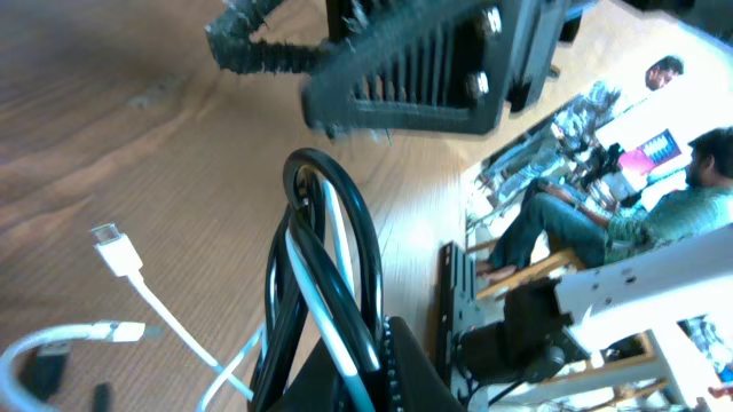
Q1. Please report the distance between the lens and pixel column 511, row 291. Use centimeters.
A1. Roughly 43 centimeters

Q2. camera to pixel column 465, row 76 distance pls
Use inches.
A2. Roughly 5 inches

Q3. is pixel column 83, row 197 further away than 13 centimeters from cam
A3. Yes

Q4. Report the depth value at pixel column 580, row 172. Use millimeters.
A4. Roughly 2425 millimeters

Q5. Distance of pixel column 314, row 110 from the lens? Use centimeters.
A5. Roughly 10 centimeters

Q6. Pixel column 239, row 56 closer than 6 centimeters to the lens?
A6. No

